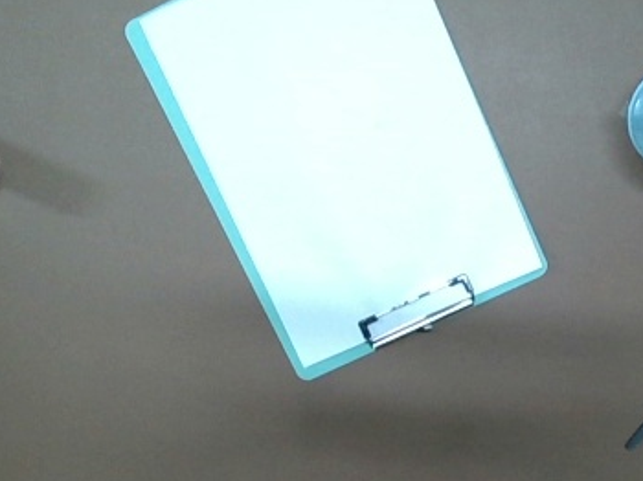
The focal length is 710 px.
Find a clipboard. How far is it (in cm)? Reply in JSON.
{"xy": [309, 81], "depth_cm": 54.3}
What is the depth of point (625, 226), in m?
0.562
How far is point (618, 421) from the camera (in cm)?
59.1
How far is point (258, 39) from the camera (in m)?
0.538
